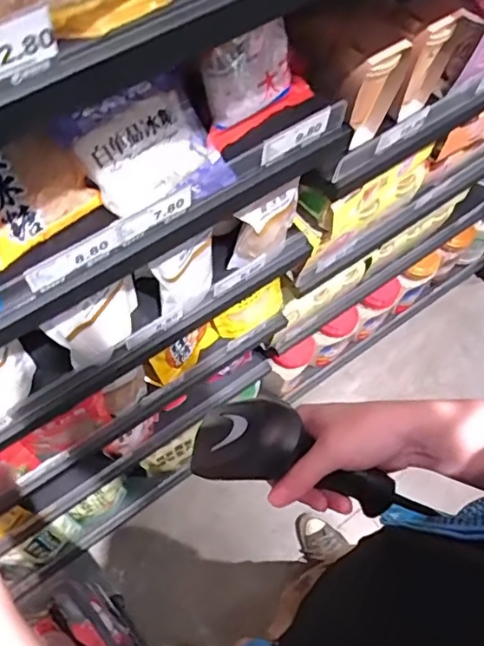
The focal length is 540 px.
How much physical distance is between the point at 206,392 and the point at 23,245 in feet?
2.39

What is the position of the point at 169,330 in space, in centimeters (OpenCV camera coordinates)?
(-10.1, 1.1, 75.0)

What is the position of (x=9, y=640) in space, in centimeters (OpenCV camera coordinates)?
(-14.8, 20.2, 33.0)

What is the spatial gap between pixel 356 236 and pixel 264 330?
0.23 meters

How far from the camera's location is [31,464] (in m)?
0.86

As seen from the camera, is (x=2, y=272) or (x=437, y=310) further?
(x=437, y=310)

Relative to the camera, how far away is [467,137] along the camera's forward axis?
89.9 centimetres

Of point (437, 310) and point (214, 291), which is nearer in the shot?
point (214, 291)

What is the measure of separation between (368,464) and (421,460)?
5.0cm

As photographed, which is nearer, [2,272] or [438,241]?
[2,272]

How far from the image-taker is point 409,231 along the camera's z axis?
1.14m

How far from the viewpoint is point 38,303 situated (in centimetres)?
52.3

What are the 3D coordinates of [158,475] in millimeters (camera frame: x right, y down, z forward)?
(-205, 373, 1308)

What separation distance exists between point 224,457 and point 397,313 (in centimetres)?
120.5

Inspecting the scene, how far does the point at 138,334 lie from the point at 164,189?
0.23m

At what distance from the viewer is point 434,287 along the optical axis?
1.63 m

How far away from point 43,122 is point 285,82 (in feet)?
0.88

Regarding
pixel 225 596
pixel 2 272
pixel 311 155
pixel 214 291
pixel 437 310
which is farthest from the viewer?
pixel 437 310

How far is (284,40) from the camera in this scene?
23.10 inches

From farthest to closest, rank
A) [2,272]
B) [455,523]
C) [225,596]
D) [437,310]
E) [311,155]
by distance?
[437,310]
[225,596]
[311,155]
[2,272]
[455,523]

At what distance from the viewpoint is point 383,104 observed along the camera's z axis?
0.72 meters

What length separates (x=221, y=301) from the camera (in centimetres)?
76.8

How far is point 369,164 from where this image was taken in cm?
74.7
